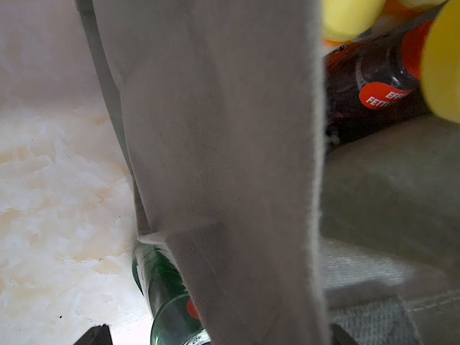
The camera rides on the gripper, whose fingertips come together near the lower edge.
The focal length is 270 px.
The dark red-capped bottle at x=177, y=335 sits 5.7 centimetres from the gripper's fingertips.
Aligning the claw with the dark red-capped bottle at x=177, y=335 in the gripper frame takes 1.8 centimetres left and 4.2 centimetres down.
